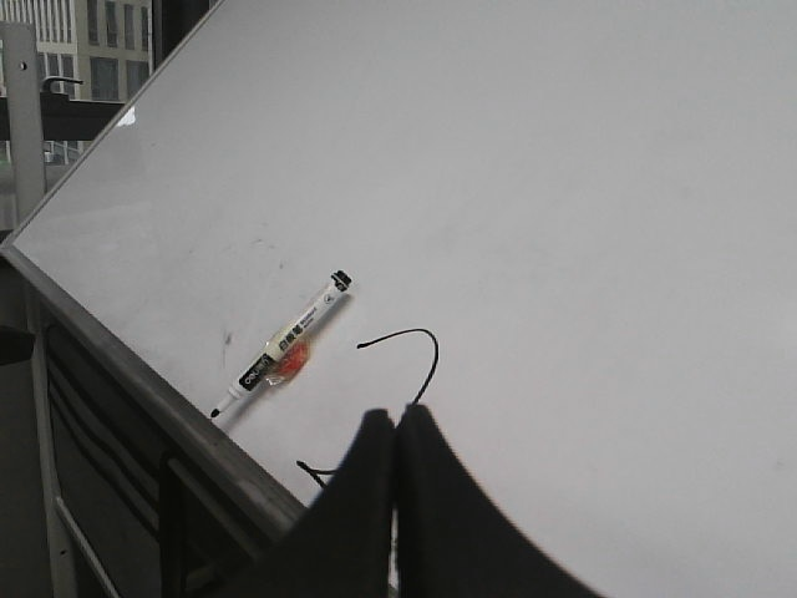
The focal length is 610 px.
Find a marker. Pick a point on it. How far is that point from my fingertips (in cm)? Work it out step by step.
Where the fingertips would meet: at (406, 451), depth ≈ 11.7 cm
Marker: at (278, 345), depth ≈ 43.0 cm
Forward = object depth − fingertip depth = 43.0 − 11.7 = 31.3 cm
Right of the fingertips ≈ -8.9 cm
Down from the fingertips ≈ 1.0 cm
Total distance = √(forward² + right² + down²) = √(31.3² + (-8.9)² + 1.0²) = 32.6 cm
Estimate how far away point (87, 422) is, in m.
0.775
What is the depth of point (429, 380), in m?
0.379
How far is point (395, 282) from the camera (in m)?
0.438
